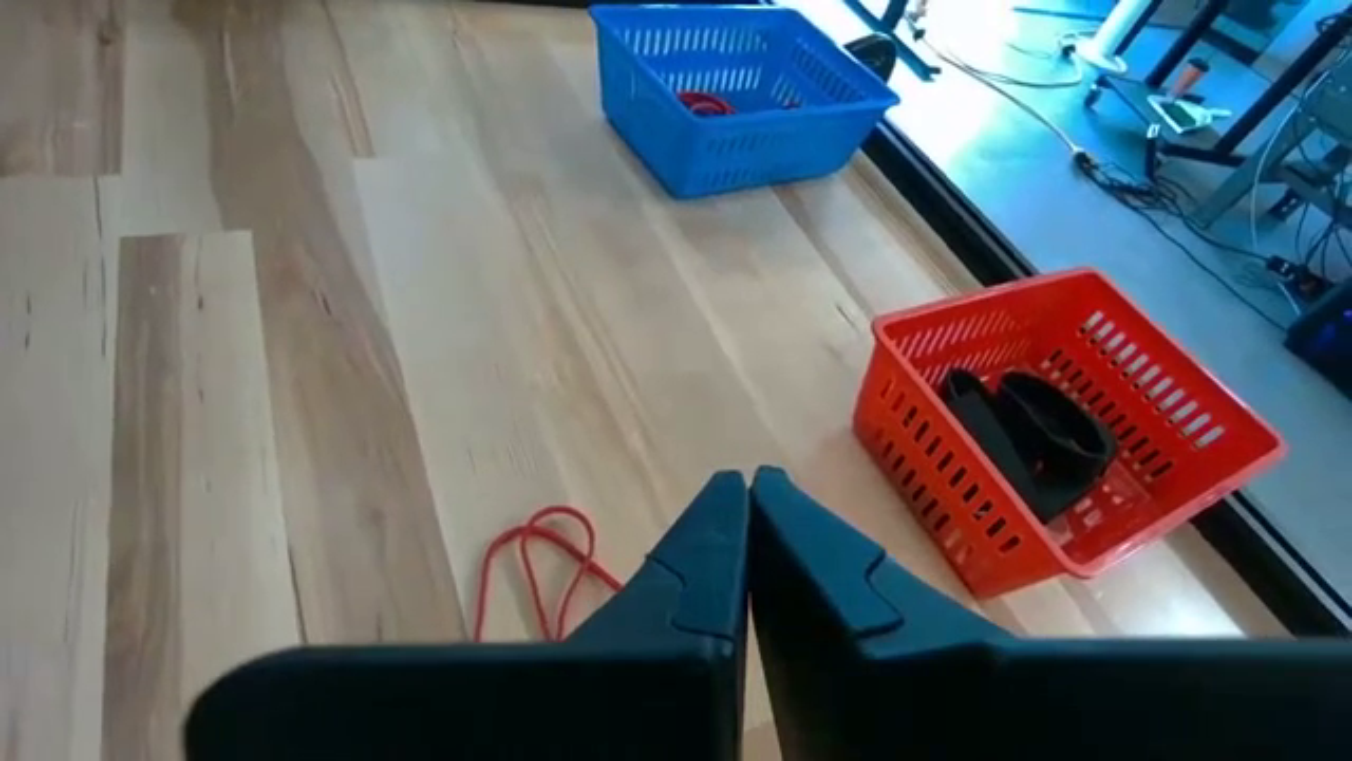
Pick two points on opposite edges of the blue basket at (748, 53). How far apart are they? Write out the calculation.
Real size ≈ 16.7 cm
Edge pixels: (603, 102), (896, 102)
Size in pixels = 896 − 603 = 293 px
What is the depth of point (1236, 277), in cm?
240.4
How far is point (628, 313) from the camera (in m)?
0.31
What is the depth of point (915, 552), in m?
0.27
